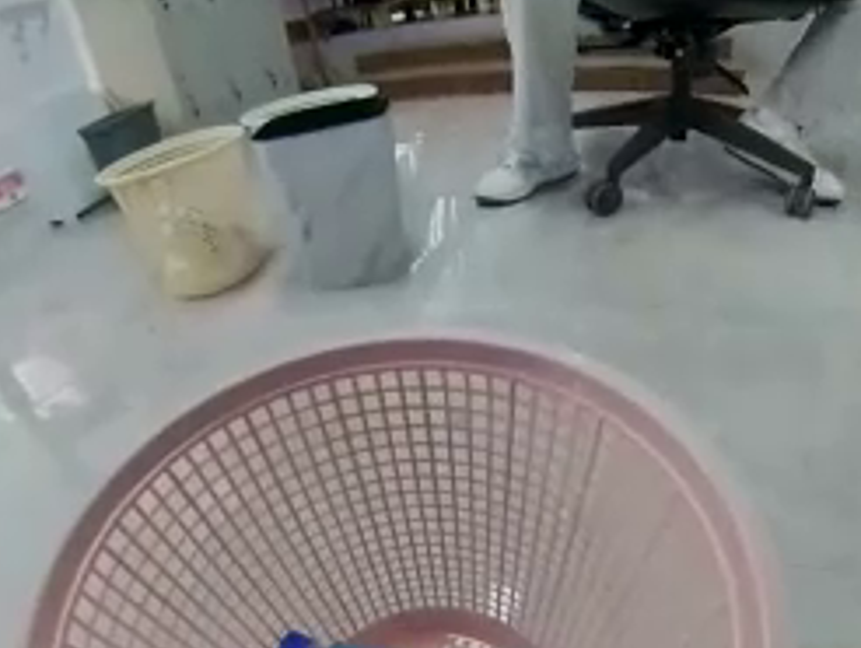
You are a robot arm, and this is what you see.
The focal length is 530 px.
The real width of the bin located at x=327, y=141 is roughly 18cm.
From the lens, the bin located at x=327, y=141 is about 68cm away.
